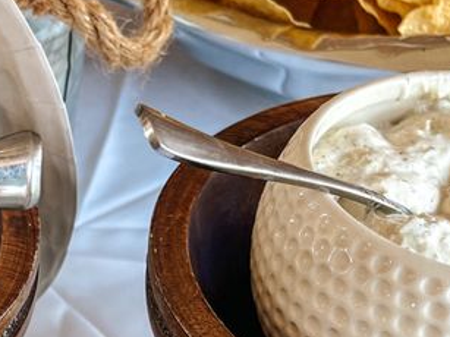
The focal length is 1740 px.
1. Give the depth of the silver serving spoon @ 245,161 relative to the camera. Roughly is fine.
The depth is 63 cm.
